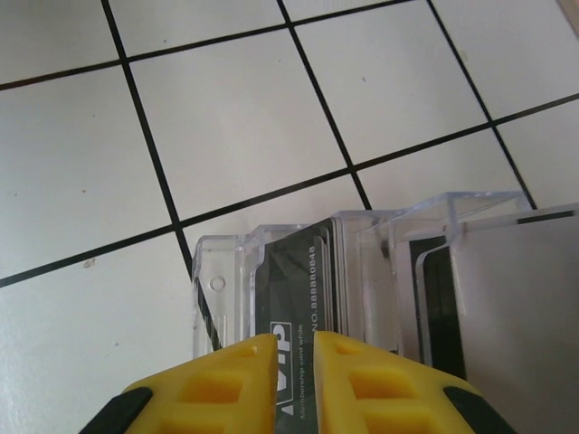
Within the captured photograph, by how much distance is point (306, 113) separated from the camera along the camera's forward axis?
20.6cm

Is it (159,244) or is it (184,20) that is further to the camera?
(184,20)

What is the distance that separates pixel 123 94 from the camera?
0.193 meters

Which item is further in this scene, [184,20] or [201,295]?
[184,20]

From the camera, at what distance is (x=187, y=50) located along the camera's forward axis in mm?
205

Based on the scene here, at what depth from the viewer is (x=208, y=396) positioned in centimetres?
7.0

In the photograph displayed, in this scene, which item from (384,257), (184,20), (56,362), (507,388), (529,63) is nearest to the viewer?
(507,388)

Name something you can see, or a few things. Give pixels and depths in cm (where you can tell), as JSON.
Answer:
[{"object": "clear tray", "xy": [217, 280]}, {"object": "black VIP credit card", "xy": [298, 280], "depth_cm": 12.1}]

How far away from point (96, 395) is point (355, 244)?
137 mm

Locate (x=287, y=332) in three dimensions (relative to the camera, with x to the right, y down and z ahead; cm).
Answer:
(-0.1, 3.9, 12.3)

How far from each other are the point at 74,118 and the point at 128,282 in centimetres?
9.1

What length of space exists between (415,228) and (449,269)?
0.057 feet

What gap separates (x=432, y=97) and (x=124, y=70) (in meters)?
0.183

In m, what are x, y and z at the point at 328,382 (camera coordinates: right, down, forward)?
(0.007, 0.030, 0.066)

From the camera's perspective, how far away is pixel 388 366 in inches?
2.77

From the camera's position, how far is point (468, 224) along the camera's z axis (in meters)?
0.104

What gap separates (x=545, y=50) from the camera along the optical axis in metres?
0.244

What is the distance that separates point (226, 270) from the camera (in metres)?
0.178
